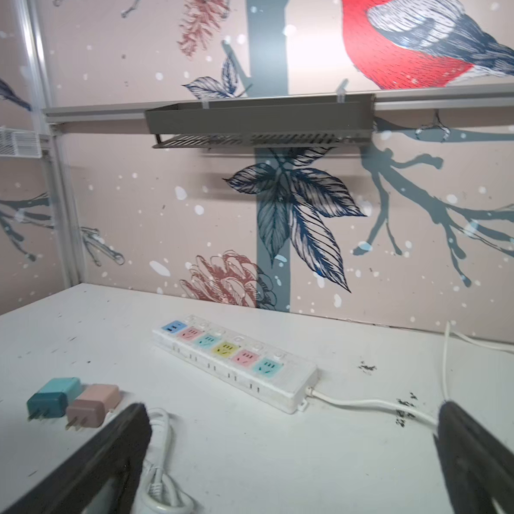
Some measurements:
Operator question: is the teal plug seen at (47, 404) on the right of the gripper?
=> no
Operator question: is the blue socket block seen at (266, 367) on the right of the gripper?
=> no
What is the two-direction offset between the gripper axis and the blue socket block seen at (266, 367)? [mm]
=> left by 35 mm / down by 249 mm
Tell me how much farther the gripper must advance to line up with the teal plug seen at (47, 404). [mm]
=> 190 mm
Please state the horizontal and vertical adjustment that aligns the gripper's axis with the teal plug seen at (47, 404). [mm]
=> left by 310 mm / down by 245 mm
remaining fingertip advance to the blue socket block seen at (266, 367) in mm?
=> 249 mm
